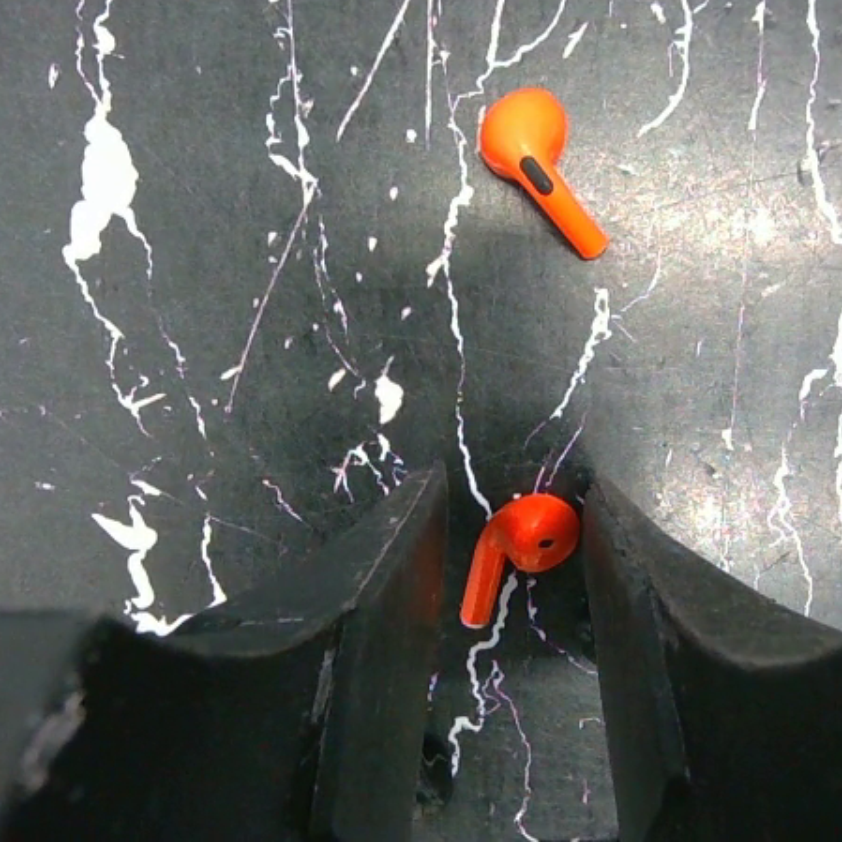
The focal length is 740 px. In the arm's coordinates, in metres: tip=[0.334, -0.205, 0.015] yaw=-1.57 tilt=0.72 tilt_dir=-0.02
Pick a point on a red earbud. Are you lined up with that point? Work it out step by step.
Red earbud: pixel (531, 533)
Going straight down, the gripper lands at: (512, 489)
Error right in the picture: about 0.004 m
Error up in the picture: about -0.007 m
Picture right, in the arm's axes = (cos(yaw), sin(yaw)) = (cos(-1.57), sin(-1.57)) = (0.001, -1.000)
Picture up, in the arm's axes = (-sin(yaw), cos(yaw)) = (1.000, 0.001)
Move = error right * picture right + error up * picture up = 0.004 * (0.001, -1.000) + (-0.007) * (1.000, 0.001) = (-0.007, -0.004) m
New position = tip + move = (0.334, -0.205) + (-0.007, -0.004) = (0.327, -0.209) m
Distance to move = sqrt((-0.007)^2 + (-0.004)^2) = 0.008 m
Lined up (within 0.02 m)? 0.008 < 0.02, so yes
